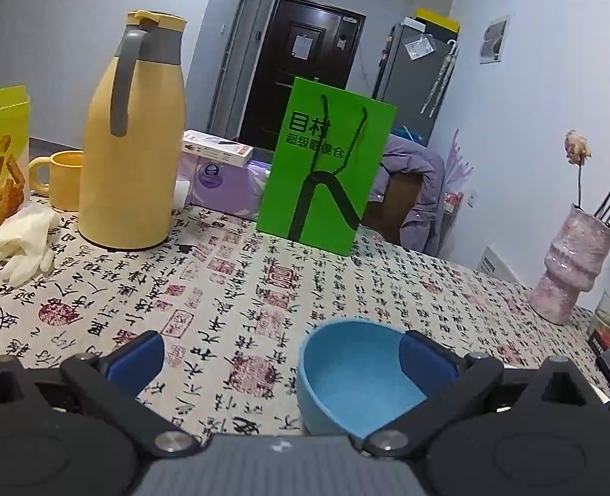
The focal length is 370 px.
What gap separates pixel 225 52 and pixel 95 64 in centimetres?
130.7

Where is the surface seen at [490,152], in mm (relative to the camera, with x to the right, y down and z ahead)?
(1079, -540, 1893)

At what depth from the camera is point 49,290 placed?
33.9 cm

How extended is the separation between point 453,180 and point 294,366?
89.58 inches

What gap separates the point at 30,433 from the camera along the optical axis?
0.049m

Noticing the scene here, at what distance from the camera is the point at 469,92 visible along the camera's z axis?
7.620 feet

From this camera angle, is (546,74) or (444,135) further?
(444,135)

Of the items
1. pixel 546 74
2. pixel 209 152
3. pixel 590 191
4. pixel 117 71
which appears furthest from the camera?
pixel 546 74

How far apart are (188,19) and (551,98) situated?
8.110 ft

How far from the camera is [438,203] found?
1336mm

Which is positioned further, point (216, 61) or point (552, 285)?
point (216, 61)

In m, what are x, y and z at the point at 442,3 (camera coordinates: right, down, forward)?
(1.477, -2.521, 3.040)

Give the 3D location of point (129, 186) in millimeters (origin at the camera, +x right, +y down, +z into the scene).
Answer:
(-224, -79, 430)

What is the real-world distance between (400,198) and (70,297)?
1.160 meters

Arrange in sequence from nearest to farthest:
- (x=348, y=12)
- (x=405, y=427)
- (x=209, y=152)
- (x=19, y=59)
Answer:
(x=405, y=427), (x=209, y=152), (x=19, y=59), (x=348, y=12)

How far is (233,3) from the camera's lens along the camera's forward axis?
285.4cm

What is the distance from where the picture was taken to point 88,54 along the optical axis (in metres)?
2.381

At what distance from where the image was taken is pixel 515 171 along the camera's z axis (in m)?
1.593

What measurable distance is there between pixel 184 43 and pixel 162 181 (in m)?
2.517

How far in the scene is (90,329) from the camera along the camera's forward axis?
0.320 meters

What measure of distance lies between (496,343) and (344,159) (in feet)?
1.305

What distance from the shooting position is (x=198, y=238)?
0.555 meters

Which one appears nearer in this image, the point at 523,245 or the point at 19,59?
the point at 523,245
